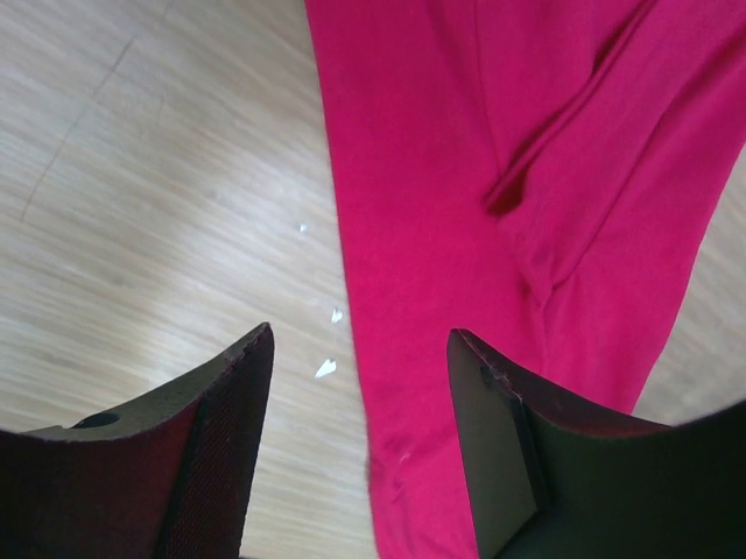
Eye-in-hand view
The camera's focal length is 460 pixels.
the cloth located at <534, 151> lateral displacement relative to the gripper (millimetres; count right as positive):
82
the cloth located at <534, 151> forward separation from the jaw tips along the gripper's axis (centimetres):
10.7
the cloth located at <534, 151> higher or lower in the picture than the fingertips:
higher
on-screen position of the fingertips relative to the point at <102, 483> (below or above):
above
